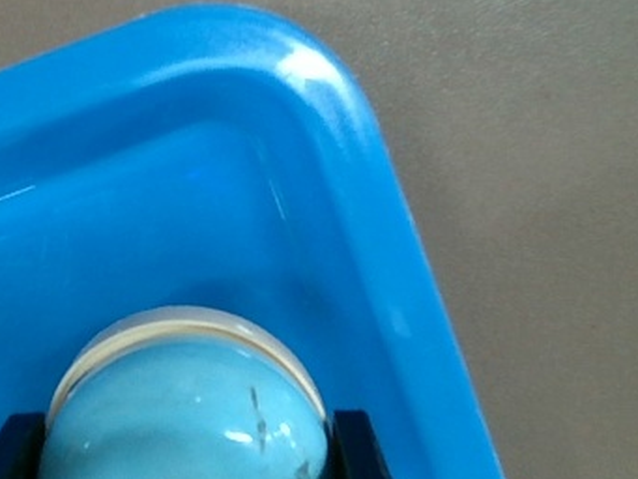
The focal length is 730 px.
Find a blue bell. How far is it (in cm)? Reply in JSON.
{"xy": [189, 464], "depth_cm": 12.2}
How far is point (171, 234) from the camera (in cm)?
18.3
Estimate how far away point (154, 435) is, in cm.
12.4
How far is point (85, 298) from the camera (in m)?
0.184
